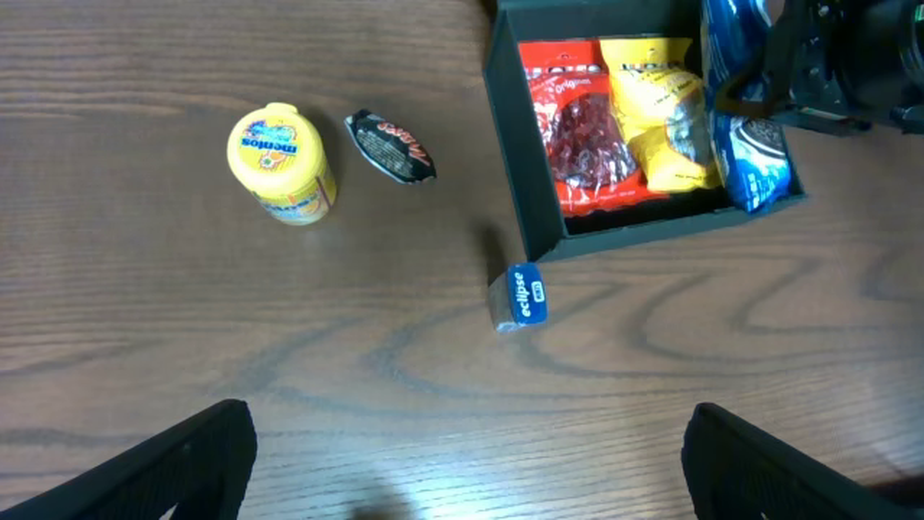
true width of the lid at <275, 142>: 5.4 centimeters
